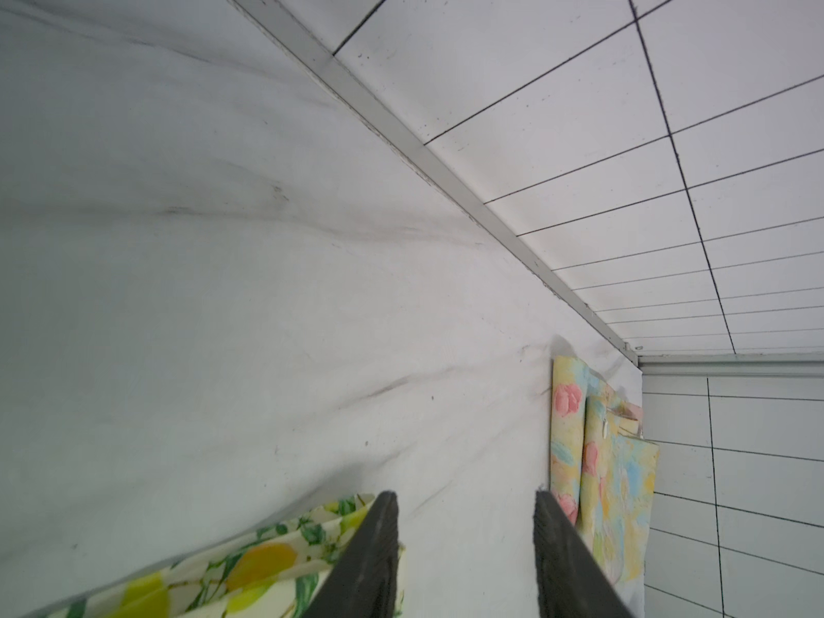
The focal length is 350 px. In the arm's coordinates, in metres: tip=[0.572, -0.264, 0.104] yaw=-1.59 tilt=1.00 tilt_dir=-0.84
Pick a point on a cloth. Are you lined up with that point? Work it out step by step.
Cloth: at (257, 576)
Going straight down, the gripper lands at: (298, 455)
Error right in the picture ≈ -0.018 m
Error up in the picture ≈ -0.034 m
Picture right, in the arm's axes = (cos(yaw), sin(yaw)) = (cos(-1.59), sin(-1.59)) = (-0.019, -1.000)
Picture up, in the arm's axes = (-sin(yaw), cos(yaw)) = (1.000, -0.019)
Move = error right × picture right + error up × picture up = -0.018 × (-0.019, -1.000) + (-0.034) × (1.000, -0.019) = (-0.034, 0.019) m
Goal = tip + move = (0.572, -0.264) + (-0.034, 0.019) = (0.538, -0.245) m
Length of the move = √((-0.034)² + 0.019²) = 0.039 m
Lined up (within 0.02 m)? 0.039 ≥ 0.02, so no
